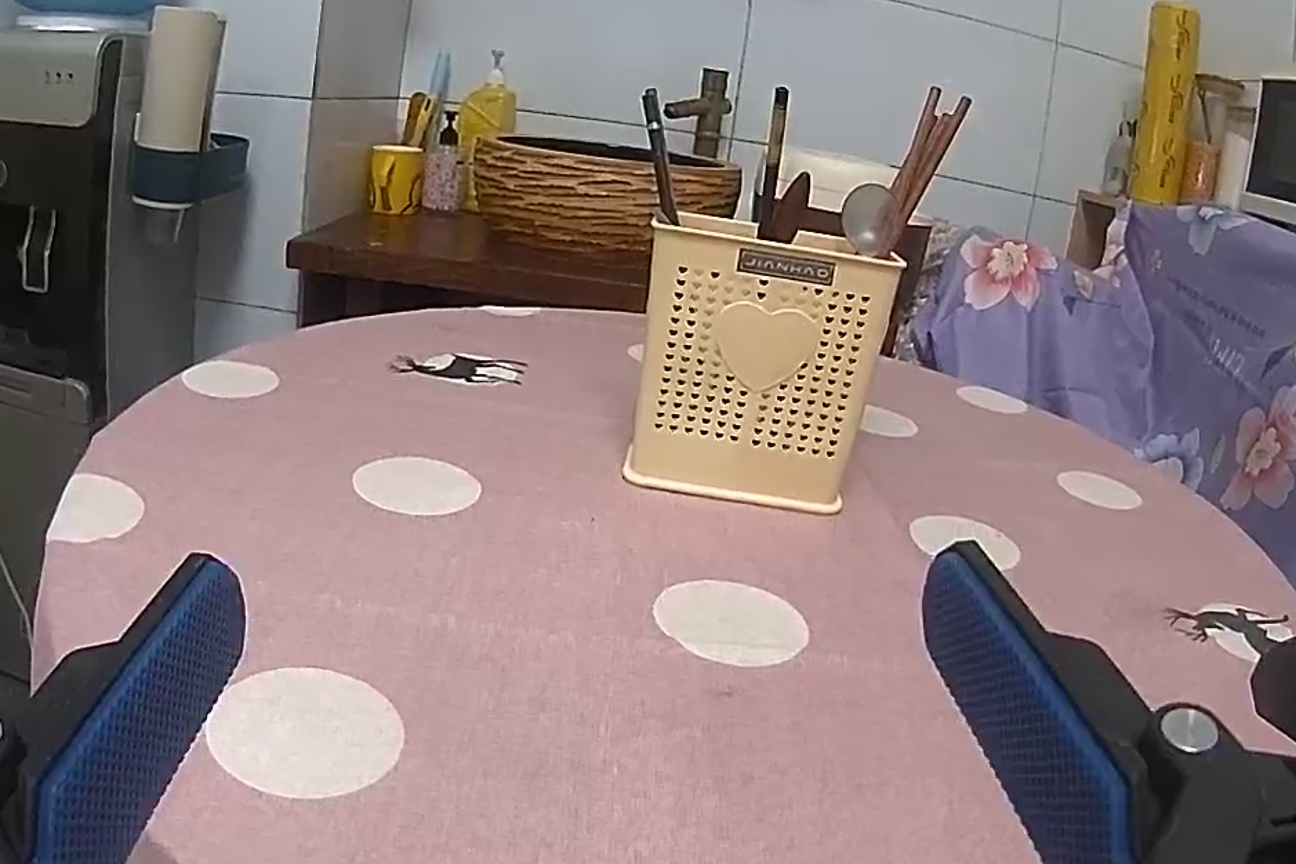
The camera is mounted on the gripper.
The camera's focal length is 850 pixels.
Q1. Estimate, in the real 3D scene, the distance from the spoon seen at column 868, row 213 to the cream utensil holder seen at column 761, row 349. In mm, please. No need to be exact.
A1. 107mm

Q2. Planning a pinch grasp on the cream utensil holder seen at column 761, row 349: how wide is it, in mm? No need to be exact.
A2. 131mm

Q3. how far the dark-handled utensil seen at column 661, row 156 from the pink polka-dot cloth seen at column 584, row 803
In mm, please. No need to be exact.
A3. 371mm

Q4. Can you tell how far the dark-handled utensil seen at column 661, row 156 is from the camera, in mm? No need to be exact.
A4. 510mm

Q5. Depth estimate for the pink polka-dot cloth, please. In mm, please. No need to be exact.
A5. 248mm

